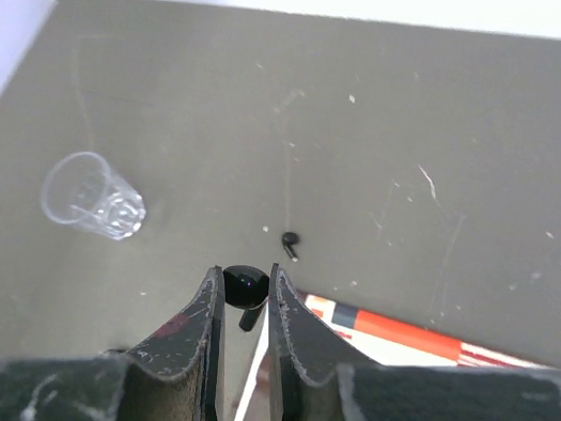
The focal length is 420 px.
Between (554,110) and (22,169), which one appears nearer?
(554,110)

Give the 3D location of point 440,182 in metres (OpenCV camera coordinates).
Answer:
(0.167, -0.029, 0.444)

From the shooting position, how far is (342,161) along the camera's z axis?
0.478 meters

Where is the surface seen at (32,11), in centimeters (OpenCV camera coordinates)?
(-44.4, -35.7, 73.2)

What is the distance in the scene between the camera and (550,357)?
364 mm

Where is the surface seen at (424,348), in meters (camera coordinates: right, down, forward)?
(0.130, 0.125, 0.378)

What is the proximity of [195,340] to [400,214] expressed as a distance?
0.385 metres

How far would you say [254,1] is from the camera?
1.984ft

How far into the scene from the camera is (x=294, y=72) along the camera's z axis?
54.1cm

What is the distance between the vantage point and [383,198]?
0.452m

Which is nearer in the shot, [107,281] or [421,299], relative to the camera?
[421,299]

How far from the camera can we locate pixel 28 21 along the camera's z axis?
2.390 ft

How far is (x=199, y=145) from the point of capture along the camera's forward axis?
1.746 ft

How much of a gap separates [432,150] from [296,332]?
1.356ft

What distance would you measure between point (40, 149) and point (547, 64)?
0.657 metres

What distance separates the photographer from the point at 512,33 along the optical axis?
1.611ft

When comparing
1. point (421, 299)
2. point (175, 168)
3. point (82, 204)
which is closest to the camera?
point (421, 299)

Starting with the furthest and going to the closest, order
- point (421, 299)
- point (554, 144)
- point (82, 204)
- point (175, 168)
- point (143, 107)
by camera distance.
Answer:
point (143, 107), point (175, 168), point (82, 204), point (554, 144), point (421, 299)

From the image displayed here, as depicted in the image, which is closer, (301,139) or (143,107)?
(301,139)

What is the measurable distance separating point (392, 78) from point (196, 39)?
288 millimetres

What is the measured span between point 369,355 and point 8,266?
1.538 feet

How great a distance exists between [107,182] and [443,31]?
1.402 ft

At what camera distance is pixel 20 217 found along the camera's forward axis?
557mm
